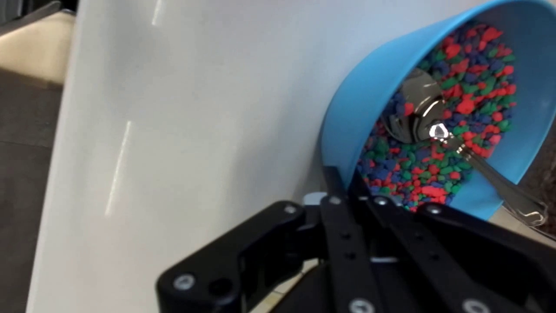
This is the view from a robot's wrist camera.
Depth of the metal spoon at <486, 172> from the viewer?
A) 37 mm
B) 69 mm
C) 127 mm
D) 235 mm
D
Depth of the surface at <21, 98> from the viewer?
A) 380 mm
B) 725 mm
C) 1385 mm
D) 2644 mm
B
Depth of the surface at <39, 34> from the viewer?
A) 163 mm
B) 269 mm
A
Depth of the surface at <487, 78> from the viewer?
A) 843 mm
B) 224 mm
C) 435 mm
B
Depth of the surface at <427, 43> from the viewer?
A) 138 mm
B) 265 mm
A
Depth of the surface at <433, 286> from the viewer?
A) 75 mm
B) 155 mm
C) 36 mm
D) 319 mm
A
